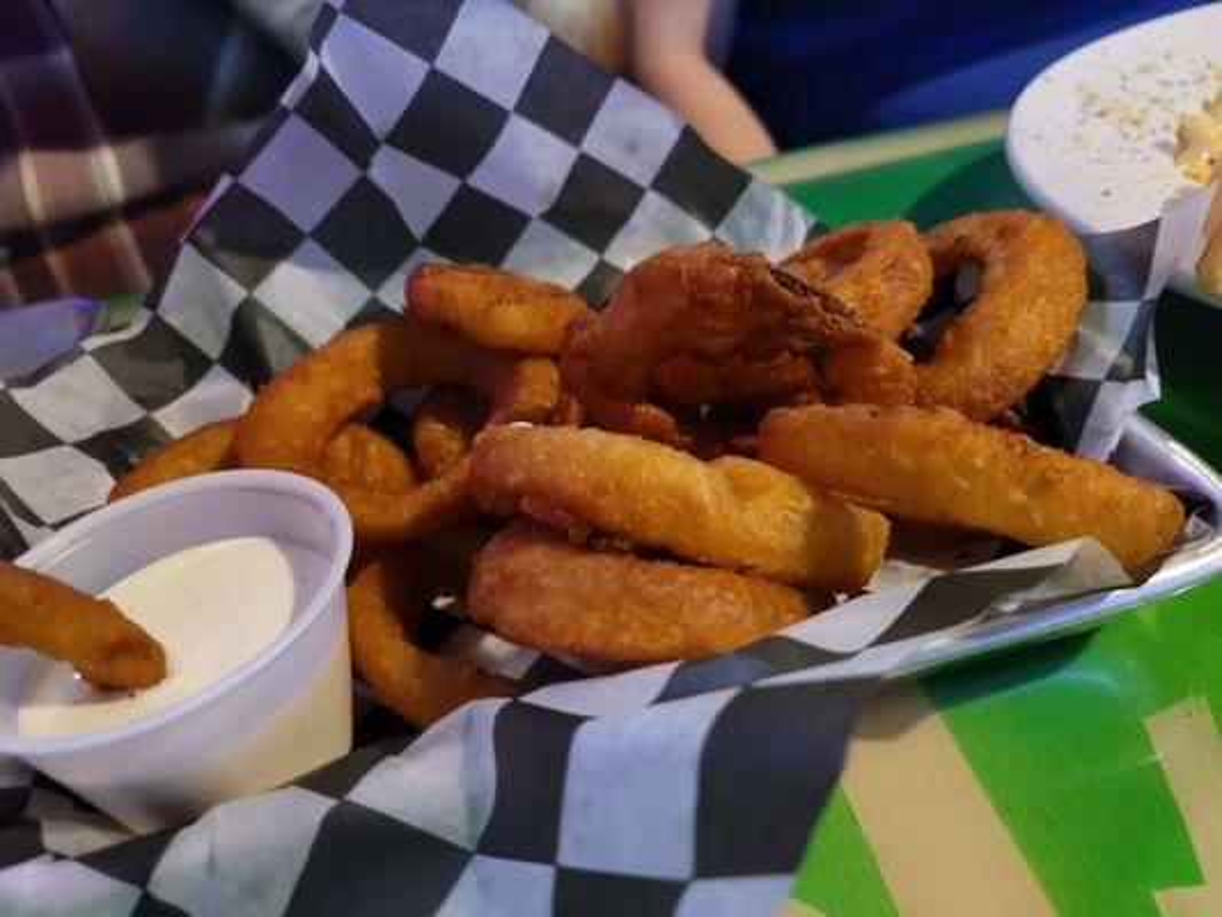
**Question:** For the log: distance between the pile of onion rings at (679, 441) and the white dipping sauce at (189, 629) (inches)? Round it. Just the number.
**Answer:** 4

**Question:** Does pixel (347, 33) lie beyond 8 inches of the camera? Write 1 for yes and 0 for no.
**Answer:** 1

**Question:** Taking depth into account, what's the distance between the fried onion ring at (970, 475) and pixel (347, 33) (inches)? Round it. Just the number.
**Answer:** 8

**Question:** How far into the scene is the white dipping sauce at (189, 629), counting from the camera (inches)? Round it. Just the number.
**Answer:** 13

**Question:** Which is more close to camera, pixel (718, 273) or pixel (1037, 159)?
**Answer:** pixel (718, 273)

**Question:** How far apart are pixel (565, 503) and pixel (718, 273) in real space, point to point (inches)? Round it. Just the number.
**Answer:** 2

